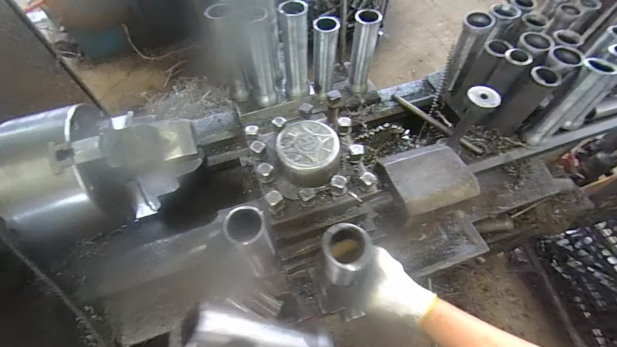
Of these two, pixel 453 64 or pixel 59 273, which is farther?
pixel 453 64

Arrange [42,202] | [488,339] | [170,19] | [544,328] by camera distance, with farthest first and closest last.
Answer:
[170,19] → [544,328] → [42,202] → [488,339]

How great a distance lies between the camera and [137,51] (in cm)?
214.1

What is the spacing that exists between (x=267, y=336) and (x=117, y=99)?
2089mm

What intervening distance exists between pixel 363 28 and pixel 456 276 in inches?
47.01

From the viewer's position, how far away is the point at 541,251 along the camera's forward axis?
1226 millimetres

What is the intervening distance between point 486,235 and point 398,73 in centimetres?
143.1

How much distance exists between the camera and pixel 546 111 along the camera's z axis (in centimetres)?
61.1

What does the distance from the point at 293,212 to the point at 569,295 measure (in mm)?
1340

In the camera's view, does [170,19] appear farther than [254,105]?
Yes

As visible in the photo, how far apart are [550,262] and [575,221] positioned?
213 millimetres

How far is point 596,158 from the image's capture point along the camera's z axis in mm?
1345

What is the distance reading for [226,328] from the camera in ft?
0.943

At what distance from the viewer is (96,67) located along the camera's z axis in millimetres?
2165

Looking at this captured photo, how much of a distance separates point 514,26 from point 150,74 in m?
2.131

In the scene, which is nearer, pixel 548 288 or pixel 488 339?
pixel 488 339

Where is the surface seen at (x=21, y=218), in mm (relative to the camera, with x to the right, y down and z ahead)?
(-401, 63, 384)

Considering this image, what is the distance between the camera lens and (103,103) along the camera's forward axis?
1.779m

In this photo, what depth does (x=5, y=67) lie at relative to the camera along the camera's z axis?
1.842 ft

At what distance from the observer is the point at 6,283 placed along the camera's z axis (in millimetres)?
404

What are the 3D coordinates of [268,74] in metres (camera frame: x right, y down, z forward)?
(-0.085, -0.210, 0.598)

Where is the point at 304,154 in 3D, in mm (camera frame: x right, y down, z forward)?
(-6, -25, 368)

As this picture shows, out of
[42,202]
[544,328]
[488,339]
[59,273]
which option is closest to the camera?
[488,339]
